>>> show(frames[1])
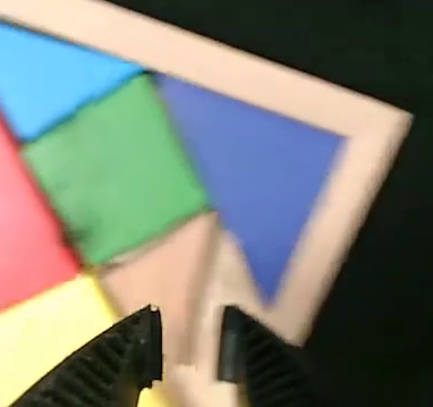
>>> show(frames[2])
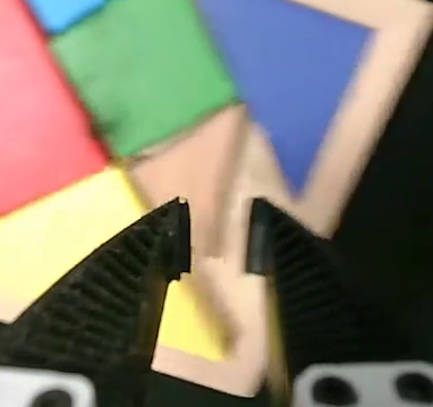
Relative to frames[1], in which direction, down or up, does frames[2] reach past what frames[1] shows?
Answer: down
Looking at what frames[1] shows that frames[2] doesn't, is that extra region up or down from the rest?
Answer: up
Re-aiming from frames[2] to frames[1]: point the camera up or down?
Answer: up
